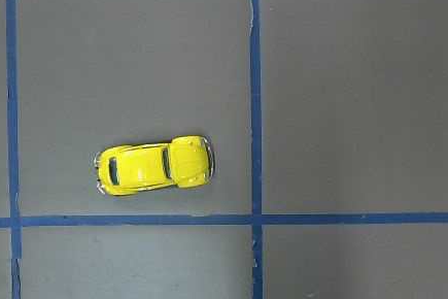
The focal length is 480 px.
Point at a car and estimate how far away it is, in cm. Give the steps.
Pixel: (181, 162)
Opposite edges: (96, 173), (213, 158)
Apparent size = √((213 − 96)² + (173 − 158)²) = 118 px
True size ≈ 11.4 cm
Depth = focal length × true size / apparent size = 480 × 11.4 / 118 = 46.4 cm
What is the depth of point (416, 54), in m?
0.451
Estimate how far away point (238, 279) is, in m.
0.468
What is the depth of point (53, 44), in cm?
47.2
